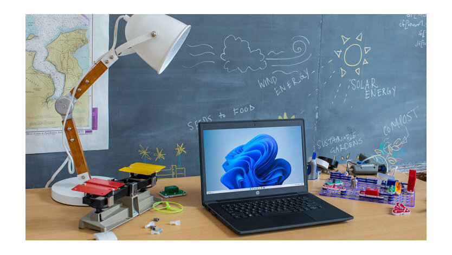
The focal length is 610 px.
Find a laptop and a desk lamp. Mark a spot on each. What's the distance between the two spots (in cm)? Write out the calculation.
Laptop: pixel (259, 176), depth ≈ 151.0 cm
Desk lamp: pixel (149, 49), depth ≈ 141.4 cm
Gap in the image plane ≈ 40.1 cm
Depth gap = 151.0 − 141.4 = 9.6 cm
Distance = √(gap in the image plane² + depth gap²) = √(40.1² + 9.6²) = 41.2 cm
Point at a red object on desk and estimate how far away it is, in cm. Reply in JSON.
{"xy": [98, 186], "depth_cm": 133.3}
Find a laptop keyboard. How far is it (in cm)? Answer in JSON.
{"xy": [270, 206], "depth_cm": 143.7}
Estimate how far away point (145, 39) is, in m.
1.407
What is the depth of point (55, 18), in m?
1.735
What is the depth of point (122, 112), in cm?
186.6
